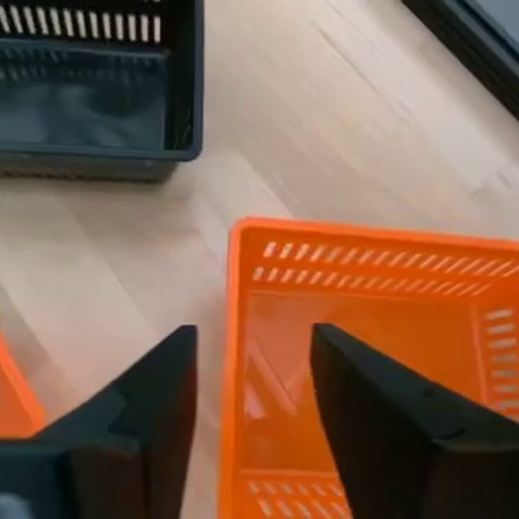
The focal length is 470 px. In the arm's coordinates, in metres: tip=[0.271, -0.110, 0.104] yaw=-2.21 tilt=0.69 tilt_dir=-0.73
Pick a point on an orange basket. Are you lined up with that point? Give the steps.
Orange basket: pixel (473, 307)
Where the gripper would land, going straight down: (226, 367)
Offset right in the image: about 0.130 m
Offset up in the image: about 0.035 m
Image right, in the arm's axes = (cos(yaw), sin(yaw)) = (cos(-2.21), sin(-2.21)) = (-0.597, -0.803)
Image up, in the arm's axes = (-sin(yaw), cos(yaw)) = (0.803, -0.597)
Move = offset right * image right + offset up * image up = 0.130 * (-0.597, -0.803) + 0.035 * (0.803, -0.597) = (-0.050, -0.125) m
New position = tip + move = (0.271, -0.110) + (-0.050, -0.125) = (0.221, -0.235) m
Length of the move = sqrt((-0.050)^2 + (-0.125)^2) = 0.135 m
Lined up (within 0.02 m)? 0.135 >= 0.02, so no
